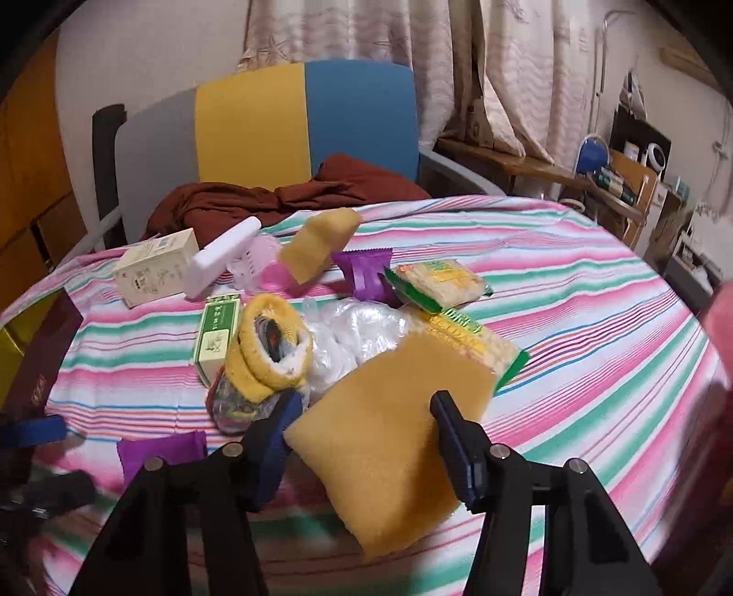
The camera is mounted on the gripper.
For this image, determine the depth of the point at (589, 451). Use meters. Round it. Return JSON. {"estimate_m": 0.14}
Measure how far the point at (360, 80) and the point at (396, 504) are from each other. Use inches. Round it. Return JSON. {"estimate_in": 42}
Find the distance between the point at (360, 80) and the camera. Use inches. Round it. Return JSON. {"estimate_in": 27}
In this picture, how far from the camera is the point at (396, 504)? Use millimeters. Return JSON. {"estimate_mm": 85}
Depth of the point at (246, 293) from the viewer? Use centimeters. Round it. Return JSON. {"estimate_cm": 26}
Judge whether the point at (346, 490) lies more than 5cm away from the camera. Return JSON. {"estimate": true}
